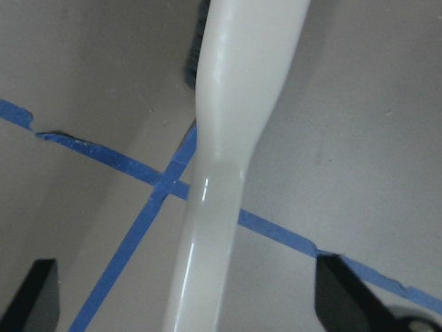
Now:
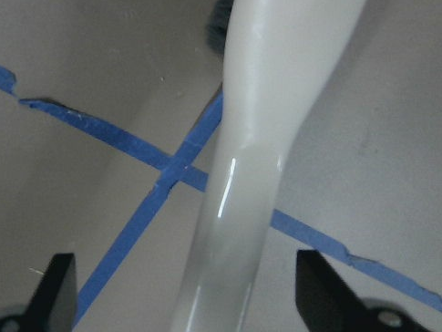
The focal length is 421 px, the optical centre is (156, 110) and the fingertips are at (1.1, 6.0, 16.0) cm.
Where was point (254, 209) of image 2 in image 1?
[223, 215]
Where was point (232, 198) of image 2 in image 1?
[206, 206]
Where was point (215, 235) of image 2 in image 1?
[194, 240]
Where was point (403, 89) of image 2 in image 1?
[346, 109]
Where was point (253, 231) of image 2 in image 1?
[223, 234]
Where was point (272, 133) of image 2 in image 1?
[237, 152]
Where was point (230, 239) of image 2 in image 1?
[206, 242]
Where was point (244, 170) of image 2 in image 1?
[214, 182]
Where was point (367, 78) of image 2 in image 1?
[315, 102]
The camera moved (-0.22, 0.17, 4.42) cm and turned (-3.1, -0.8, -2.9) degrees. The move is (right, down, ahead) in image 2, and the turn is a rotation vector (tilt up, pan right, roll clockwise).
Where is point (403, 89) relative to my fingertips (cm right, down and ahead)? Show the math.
Match in image 1: (346, 109)
Lens distortion: small
With the camera's turn undone = (346, 109) rotated by (3.1, 0.8, 2.9) degrees = (354, 96)
Shift in x = 354 − 403 = -49 px
Pixels from centre = 354 − 156 = 198 px
Depth = (focal length × move right − pixels from centre × move ahead) ÷ shift = (421 × (-0.22) − 198 × 4.42) ÷ (-49) = (-92.62 − 875.16) ÷ (-49) = -967.78 ÷ (-49) = 19.8 cm
Right of the camera = (x − centre x) × depth ÷ focal length = (403 − 156) × 19.8 ÷ 421 = 11.6 cm
Down from the camera = (y − centre y) × depth ÷ focal length = (89 − 110) × 19.8 ÷ 421 = -1.0 cm
Offset = (right, down, depth) − fingertips = (11.6, -1.0, 19.8) − (1.1, 6.0, 16.0) = (10.5, -7.0, 3.8) cm
Is that point where the fingertips would close? no
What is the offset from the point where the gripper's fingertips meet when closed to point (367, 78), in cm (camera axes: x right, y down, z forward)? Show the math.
Match in image 1: (315, 102)
Lens distortion: small
With the camera's turn undone = (315, 102) rotated by (3.1, 0.8, 2.9) degrees = (323, 87)
Shift in x = 323 − 367 = -44 px
Pixels from centre = 323 − 156 = 167 px
Depth = (focal length × move right − pixels from centre × move ahead) ÷ shift = (421 × (-0.22) − 167 × 4.42) ÷ (-44) = (-92.62 − 738.14) ÷ (-44) = -830.76 ÷ (-44) = 18.9 cm
Right of the camera = (x − centre x) × depth ÷ focal length = (367 − 156) × 18.9 ÷ 421 = 9.5 cm
Down from the camera = (y − centre y) × depth ÷ focal length = (78 − 110) × 18.9 ÷ 421 = -1.4 cm
Offset = (right, down, depth) − fingertips = (9.5, -1.4, 18.9) − (1.1, 6.0, 16.0) = (8.4, -7.4, 2.9) cm
Is that point where the fingertips would close? no
